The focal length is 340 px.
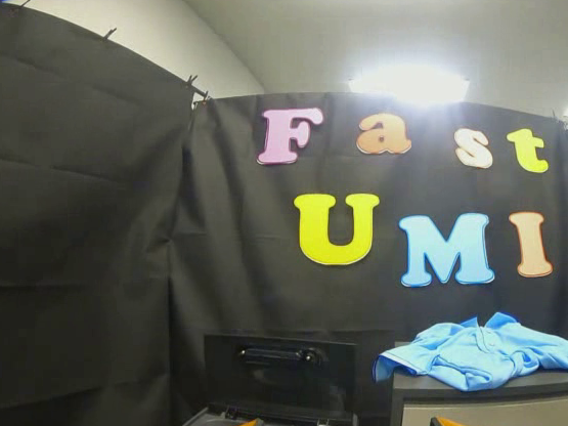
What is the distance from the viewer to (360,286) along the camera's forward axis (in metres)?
1.176

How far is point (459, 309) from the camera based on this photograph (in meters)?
1.049

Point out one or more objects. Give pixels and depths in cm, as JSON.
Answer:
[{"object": "cabinet", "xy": [510, 405], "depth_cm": 28.2}]

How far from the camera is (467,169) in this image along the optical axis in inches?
49.58

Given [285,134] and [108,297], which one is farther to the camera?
[285,134]

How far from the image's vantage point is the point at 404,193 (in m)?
1.277

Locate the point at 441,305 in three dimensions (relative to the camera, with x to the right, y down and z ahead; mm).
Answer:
(569, 373, 1073)

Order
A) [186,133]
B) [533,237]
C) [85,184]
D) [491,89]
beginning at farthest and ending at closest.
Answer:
[491,89] > [186,133] > [533,237] > [85,184]

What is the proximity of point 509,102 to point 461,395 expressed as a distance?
135.76 inches

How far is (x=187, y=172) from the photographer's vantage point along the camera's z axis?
1371 mm

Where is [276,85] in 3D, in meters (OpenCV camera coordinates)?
(-0.123, -1.368, 2.926)

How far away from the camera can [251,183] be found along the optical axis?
136.0 centimetres

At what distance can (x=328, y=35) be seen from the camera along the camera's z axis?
2235 mm

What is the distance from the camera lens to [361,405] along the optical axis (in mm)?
979

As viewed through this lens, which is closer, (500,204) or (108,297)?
(108,297)

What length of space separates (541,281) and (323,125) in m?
1.187

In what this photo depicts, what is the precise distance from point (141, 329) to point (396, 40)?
267.6cm

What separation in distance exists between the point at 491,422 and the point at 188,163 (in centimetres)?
139.9
